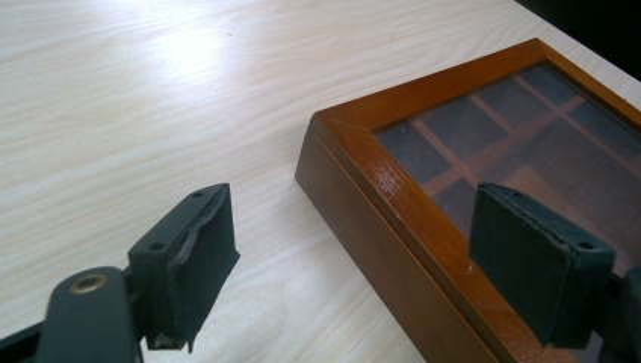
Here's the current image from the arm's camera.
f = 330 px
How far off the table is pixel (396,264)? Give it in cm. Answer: Approximately 3.4 centimeters.
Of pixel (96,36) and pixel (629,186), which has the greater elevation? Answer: Pixel (629,186).
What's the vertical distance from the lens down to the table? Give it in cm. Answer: Approximately 18.4 centimeters.
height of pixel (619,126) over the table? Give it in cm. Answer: Approximately 5.2 centimeters.
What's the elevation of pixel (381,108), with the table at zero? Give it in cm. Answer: Approximately 5.8 centimeters.
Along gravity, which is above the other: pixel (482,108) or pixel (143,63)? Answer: Pixel (482,108).
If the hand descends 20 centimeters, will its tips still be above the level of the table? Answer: No.
